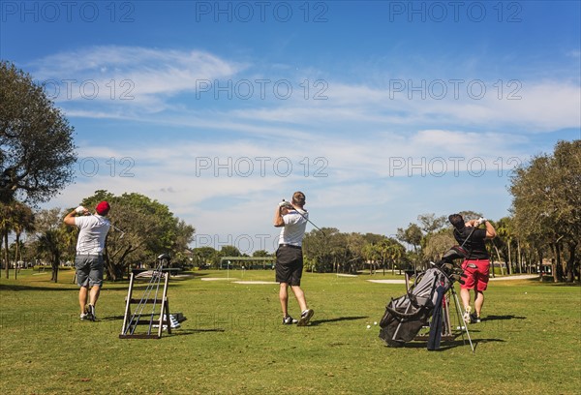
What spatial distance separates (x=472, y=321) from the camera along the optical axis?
1134cm

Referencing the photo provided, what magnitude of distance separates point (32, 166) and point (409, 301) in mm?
30236

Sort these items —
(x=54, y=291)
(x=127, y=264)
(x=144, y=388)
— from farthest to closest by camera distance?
(x=127, y=264)
(x=54, y=291)
(x=144, y=388)

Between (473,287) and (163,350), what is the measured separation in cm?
679

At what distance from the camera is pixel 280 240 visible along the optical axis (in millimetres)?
11047

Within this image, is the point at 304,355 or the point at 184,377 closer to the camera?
the point at 184,377

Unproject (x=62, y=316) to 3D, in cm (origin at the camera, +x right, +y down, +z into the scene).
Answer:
(-509, 265, 1241)

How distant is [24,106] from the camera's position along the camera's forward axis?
3161 cm

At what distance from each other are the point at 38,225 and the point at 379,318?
63561mm

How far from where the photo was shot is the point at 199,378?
6090 mm

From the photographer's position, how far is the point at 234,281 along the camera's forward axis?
50.9m

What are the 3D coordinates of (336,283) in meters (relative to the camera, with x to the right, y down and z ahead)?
(3.53, 6.57, 42.62)

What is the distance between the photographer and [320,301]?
1777cm

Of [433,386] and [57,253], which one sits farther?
[57,253]

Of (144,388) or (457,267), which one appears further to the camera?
(457,267)

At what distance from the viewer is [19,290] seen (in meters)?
27.3

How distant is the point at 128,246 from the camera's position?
59844 millimetres

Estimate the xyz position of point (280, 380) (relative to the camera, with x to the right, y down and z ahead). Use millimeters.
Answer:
(-109, 1963, 5945)

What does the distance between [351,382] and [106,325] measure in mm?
6270

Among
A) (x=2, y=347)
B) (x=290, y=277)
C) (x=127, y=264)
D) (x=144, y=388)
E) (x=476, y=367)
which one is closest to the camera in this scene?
(x=144, y=388)

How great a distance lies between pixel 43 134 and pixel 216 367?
29.4 meters

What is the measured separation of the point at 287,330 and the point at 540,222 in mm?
40924

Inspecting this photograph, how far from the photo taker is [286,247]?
11.0m
